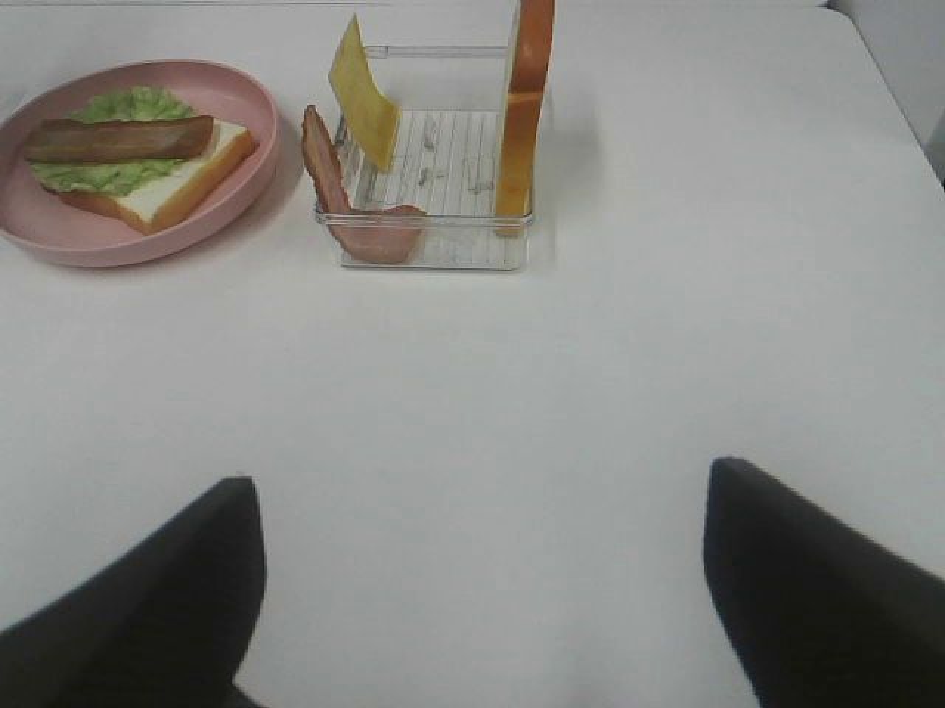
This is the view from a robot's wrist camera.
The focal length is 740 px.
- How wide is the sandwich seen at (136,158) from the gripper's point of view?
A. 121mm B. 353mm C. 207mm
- A. 121mm
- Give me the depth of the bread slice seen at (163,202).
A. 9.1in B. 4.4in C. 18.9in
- C. 18.9in
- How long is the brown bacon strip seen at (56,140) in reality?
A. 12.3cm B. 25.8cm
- A. 12.3cm
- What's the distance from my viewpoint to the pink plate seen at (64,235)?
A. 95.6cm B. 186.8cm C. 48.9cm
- C. 48.9cm
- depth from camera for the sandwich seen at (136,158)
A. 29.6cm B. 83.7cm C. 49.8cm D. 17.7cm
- C. 49.8cm
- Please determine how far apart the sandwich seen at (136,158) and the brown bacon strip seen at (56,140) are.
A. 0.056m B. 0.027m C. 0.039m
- A. 0.056m
